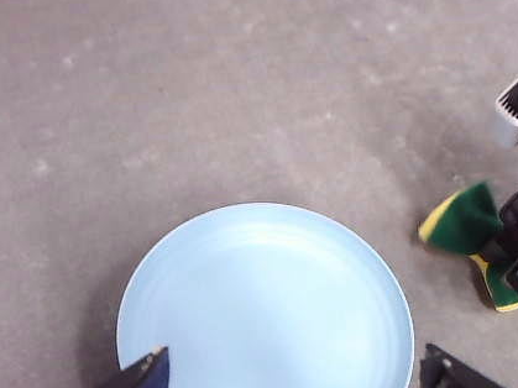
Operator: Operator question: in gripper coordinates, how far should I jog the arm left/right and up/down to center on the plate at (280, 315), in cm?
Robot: 1.2 cm left, 11.6 cm down
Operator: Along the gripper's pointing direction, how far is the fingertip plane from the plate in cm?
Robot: about 25.4 cm
